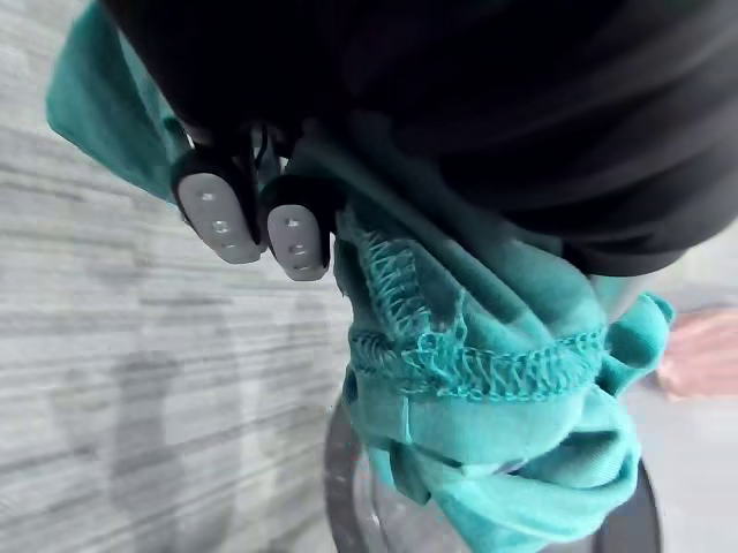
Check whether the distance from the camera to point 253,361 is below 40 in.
Yes
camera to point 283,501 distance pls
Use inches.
28.8
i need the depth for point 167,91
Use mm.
73
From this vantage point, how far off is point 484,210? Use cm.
7.5
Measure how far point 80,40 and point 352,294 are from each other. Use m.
0.128
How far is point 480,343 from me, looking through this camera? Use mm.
75
